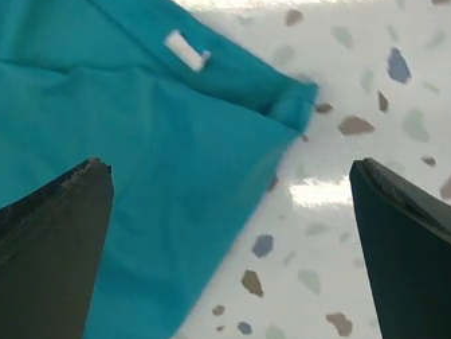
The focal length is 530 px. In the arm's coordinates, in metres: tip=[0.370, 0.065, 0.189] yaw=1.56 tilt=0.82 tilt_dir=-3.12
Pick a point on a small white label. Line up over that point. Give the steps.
Small white label: at (176, 42)
Going straight down, the gripper lands at: (239, 127)
Gap right in the image ≈ -0.038 m
Gap up in the image ≈ 0.048 m
Image right, in the arm's axes = (cos(yaw), sin(yaw)) = (cos(1.56), sin(1.56)) = (0.011, 1.000)
Image up, in the arm's axes = (-sin(yaw), cos(yaw)) = (-1.000, 0.011)
Move = gap right × image right + gap up × image up = -0.038 × (0.011, 1.000) + 0.048 × (-1.000, 0.011) = (-0.048, -0.037) m
Goal = tip + move = (0.370, 0.065) + (-0.048, -0.037) = (0.322, 0.028) m
Distance to move = √((-0.048)² + (-0.037)²) = 0.061 m
Already lined up (within 0.02 m)? 0.061 ≥ 0.02, so no
